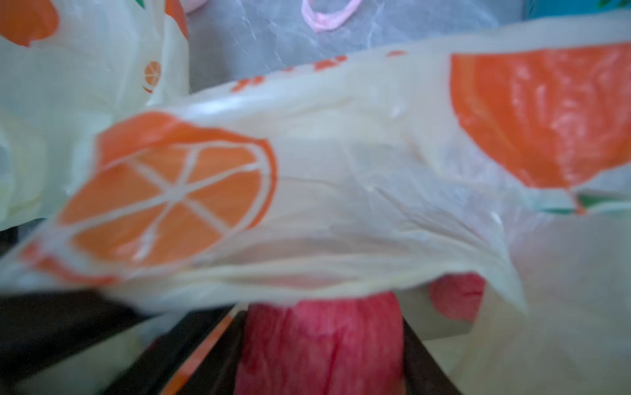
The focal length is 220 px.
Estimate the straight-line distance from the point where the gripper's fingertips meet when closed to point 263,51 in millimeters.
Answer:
267

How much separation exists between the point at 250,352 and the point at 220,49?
0.31 m

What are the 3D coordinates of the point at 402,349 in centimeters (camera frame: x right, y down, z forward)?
(2.6, 4.3, 6.6)

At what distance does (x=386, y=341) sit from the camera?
0.07 meters

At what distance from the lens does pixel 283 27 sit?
0.841 ft

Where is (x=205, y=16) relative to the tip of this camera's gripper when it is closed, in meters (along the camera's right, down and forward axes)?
(-0.142, -0.269, 0.193)

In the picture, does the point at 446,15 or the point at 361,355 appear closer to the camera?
the point at 361,355

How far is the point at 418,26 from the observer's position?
22.0 cm

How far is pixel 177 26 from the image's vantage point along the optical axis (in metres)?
0.21

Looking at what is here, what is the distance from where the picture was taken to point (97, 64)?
0.617 ft

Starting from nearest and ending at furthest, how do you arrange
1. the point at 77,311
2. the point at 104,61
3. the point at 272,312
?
the point at 77,311, the point at 272,312, the point at 104,61

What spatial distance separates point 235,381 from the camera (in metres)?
0.06

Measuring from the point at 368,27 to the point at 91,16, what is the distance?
0.25 metres

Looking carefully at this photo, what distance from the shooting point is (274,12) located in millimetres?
264

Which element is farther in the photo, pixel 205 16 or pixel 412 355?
pixel 205 16

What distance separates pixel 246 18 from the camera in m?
0.27

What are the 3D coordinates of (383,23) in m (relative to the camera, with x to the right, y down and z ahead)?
(0.072, -0.168, 0.230)

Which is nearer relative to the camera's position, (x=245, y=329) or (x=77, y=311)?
(x=77, y=311)

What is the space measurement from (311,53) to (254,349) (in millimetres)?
256

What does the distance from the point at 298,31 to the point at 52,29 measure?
0.21m

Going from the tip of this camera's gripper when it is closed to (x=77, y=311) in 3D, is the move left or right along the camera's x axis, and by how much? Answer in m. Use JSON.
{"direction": "left", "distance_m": 0.054}

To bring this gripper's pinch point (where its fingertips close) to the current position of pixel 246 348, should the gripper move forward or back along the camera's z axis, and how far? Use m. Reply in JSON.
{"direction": "back", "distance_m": 0.024}

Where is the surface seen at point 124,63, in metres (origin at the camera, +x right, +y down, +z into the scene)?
(-0.164, -0.108, 0.191)

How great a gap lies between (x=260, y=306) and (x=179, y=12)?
0.28 metres

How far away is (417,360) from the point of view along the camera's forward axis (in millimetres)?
63

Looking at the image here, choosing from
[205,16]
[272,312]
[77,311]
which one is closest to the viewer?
[77,311]
